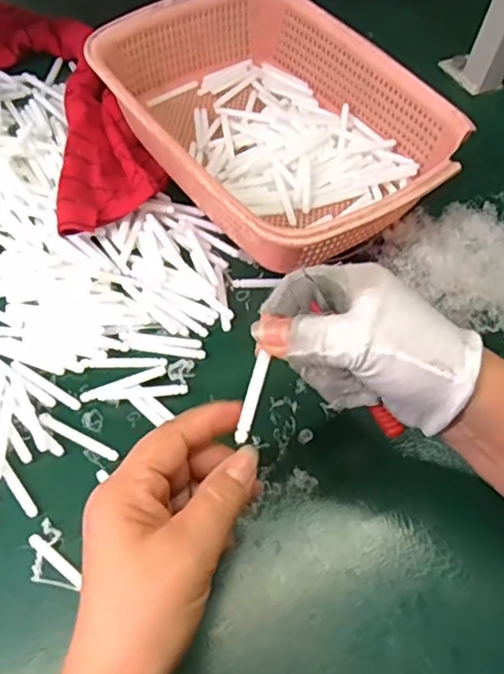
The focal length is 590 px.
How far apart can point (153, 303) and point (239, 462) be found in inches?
7.06

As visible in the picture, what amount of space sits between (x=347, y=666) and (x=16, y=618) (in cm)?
18.5

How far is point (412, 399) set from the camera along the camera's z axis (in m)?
0.30

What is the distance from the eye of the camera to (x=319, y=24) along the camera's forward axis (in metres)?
0.53

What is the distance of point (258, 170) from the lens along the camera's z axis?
509 mm

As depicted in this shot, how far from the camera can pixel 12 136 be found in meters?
0.52

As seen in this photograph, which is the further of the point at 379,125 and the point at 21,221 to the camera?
the point at 379,125

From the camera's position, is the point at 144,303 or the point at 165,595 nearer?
the point at 165,595

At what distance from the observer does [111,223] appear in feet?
1.53

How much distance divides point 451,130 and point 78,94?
12.55 inches

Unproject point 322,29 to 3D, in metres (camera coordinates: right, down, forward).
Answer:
(0.064, -0.279, 0.532)

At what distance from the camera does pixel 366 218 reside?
402 millimetres

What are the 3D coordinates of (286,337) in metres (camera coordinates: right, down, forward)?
(0.018, 0.000, 0.303)

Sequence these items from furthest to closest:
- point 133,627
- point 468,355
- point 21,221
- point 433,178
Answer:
point 21,221, point 433,178, point 468,355, point 133,627

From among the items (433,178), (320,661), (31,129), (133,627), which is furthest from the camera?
(31,129)

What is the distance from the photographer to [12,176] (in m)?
0.48

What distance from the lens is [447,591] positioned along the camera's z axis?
0.35m

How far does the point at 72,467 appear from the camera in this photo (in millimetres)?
376

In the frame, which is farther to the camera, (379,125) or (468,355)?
(379,125)

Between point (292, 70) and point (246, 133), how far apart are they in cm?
10.7

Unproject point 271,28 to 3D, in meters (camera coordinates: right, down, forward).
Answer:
(0.018, -0.299, 0.568)

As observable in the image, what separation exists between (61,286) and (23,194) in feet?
0.31

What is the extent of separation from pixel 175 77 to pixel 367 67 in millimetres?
180
